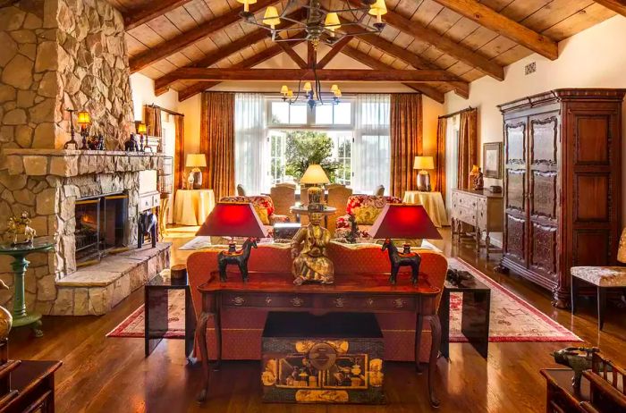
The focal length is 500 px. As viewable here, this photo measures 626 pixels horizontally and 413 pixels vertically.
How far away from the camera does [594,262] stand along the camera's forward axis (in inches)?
179

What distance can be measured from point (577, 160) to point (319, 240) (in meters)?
2.98

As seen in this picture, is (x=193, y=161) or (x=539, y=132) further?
(x=193, y=161)

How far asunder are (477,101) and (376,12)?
5.54 m

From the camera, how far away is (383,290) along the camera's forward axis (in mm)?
2639

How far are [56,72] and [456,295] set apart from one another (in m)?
4.21

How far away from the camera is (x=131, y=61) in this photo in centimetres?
714

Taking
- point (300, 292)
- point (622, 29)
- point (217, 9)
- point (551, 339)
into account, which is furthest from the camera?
point (217, 9)

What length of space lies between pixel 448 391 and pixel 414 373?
280 millimetres

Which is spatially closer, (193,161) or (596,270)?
(596,270)

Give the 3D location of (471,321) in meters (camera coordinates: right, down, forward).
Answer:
(1.15, 0.83, 3.59)

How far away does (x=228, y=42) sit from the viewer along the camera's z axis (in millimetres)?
8688

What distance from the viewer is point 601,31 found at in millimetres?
4910

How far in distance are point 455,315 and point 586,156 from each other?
1869 millimetres

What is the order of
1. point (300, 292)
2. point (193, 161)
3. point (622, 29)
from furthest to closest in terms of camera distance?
point (193, 161) > point (622, 29) > point (300, 292)

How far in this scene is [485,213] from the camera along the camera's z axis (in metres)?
6.86

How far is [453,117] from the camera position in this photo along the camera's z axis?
31.6 ft

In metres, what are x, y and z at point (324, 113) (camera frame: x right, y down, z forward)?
(0.24, -1.99, 10.58)

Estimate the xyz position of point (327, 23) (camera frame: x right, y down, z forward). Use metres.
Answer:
(0.12, -1.51, 4.09)

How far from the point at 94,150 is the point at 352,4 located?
4.64 metres

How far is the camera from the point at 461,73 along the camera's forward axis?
867cm

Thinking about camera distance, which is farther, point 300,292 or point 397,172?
point 397,172

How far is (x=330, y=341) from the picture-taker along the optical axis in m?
2.64
